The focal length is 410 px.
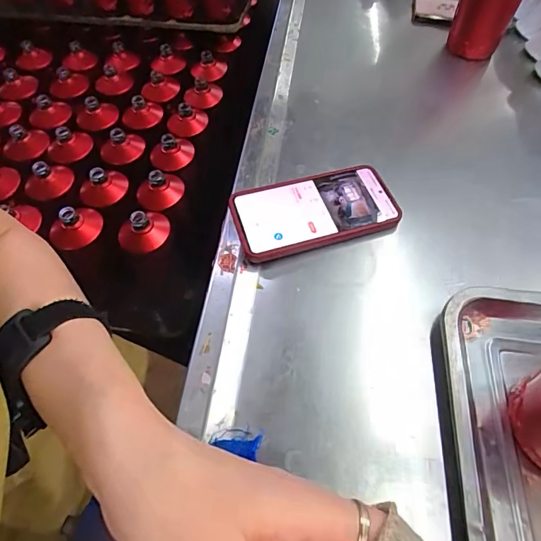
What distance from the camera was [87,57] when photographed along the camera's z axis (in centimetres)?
86.5

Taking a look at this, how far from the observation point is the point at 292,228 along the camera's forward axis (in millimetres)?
401

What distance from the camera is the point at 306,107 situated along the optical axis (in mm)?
1104

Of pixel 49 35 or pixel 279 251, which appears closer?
pixel 279 251

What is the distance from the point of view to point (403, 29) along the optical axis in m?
0.980

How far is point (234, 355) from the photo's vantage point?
0.352 m

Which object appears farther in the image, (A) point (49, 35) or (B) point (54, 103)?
(A) point (49, 35)

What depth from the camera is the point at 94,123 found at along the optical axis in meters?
0.829

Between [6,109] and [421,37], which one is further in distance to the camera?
[421,37]

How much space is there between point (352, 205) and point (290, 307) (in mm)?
127

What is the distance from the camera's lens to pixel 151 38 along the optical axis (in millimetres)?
933

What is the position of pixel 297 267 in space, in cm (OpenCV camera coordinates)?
(2.6, -0.5, 40.5)

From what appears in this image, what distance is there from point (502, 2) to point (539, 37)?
0.130m

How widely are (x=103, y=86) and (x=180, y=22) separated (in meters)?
0.239

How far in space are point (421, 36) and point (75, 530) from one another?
1166mm

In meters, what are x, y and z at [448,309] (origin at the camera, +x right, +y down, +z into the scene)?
(0.153, 0.031, 0.355)

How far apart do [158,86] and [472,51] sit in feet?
1.951

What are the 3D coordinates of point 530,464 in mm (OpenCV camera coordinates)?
(190, 139, 318)

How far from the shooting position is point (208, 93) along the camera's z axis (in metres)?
0.775

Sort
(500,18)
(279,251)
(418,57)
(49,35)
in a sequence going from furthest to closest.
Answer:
(418,57)
(49,35)
(500,18)
(279,251)

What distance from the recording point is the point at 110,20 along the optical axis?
0.883 m

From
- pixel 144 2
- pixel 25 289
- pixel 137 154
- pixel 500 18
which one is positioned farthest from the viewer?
pixel 144 2

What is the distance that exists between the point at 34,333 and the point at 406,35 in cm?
112.9
